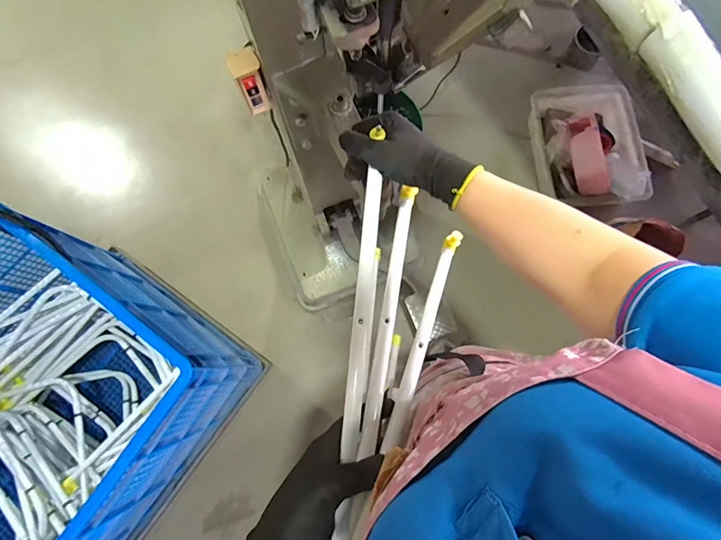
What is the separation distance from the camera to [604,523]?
0.535 feet

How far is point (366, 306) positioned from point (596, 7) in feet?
2.553

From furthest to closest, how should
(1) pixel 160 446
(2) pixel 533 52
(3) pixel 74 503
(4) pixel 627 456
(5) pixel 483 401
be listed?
(2) pixel 533 52, (3) pixel 74 503, (1) pixel 160 446, (5) pixel 483 401, (4) pixel 627 456

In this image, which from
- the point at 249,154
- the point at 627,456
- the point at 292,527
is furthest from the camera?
the point at 249,154

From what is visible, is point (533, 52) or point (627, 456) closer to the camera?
point (627, 456)

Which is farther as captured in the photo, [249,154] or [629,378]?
[249,154]

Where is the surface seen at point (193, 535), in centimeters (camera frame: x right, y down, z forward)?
(-56.5, 90.1, 132.5)

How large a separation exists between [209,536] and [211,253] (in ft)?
3.230

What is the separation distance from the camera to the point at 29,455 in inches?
40.03

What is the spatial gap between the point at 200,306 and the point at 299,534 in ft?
4.068

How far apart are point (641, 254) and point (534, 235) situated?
0.081 m

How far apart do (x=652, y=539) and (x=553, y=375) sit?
0.086 m

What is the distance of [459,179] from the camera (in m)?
0.400

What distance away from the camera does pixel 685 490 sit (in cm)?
16.0

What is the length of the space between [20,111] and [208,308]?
1321 millimetres

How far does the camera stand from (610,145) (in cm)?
155.7

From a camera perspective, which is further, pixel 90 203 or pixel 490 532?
pixel 90 203

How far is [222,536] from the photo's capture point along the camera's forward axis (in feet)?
4.398

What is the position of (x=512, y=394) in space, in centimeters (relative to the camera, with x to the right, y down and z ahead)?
(8.9, 7.3, 22.8)

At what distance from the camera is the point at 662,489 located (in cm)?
16.3

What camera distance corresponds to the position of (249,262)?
1.467m

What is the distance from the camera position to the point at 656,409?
0.613 feet

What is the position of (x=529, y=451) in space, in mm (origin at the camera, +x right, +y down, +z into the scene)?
(84, 91, 195)
